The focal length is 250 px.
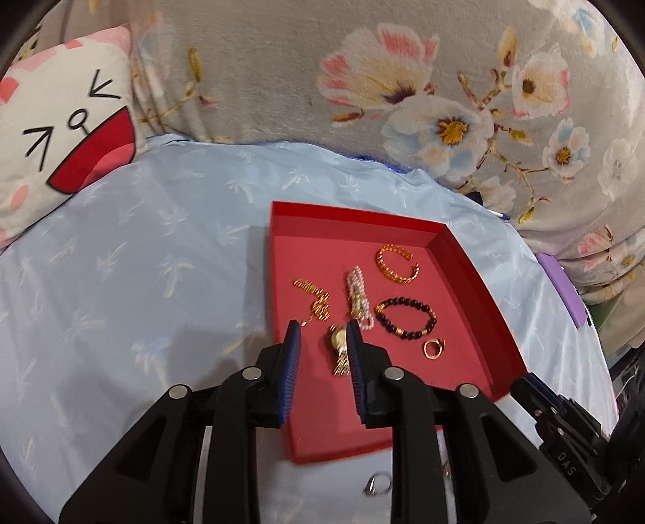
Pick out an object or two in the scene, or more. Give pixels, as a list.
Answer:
- cat-face pillow (61,133)
- gold bangle (396,263)
- thin gold chain (321,308)
- silver ring (377,484)
- pearl strand (356,299)
- black bead bracelet (404,318)

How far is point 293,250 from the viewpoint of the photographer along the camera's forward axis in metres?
0.28

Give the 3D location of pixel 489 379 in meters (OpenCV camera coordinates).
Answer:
(0.192, 0.135, 0.214)

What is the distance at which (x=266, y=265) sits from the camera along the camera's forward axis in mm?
254

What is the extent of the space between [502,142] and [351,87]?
1.050 ft

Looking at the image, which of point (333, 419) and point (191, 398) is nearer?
point (191, 398)

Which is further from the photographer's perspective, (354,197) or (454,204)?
(454,204)

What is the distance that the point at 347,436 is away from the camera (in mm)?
155

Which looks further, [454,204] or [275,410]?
[454,204]

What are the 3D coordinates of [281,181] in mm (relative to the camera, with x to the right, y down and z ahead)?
(-60, -118, 351)

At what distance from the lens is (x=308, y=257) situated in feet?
0.90

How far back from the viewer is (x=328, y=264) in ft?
0.90

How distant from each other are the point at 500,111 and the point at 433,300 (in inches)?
14.89

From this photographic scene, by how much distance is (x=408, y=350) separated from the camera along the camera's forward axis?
0.22m

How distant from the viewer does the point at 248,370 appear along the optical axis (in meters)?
0.08

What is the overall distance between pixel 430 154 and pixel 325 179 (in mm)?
232

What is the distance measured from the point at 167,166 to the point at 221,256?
20.0 cm

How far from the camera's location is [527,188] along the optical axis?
1.386 ft
